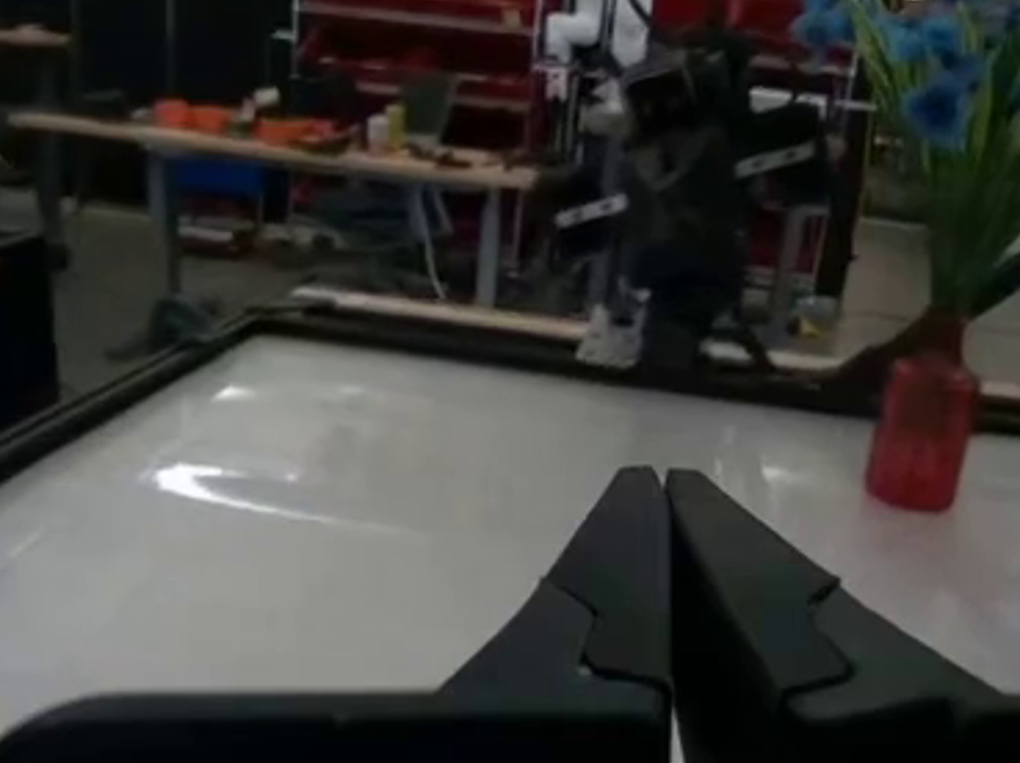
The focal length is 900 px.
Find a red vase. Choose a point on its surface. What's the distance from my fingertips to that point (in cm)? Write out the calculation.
Where the fingertips would meet: pixel (675, 519), depth ≈ 11.0 cm
Red vase: pixel (921, 432), depth ≈ 58.0 cm
Forward = object depth - fingertip depth = 58.0 - 11.0 = 47.0 cm
Right of the fingertips ≈ 20.4 cm
Down from the fingertips ≈ 2.6 cm
Distance = √(forward² + right² + down²) = √(47.0² + 20.4² + 2.6²) = 51.3 cm
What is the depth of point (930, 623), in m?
0.462
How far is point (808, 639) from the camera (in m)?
0.065
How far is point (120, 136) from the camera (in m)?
2.988
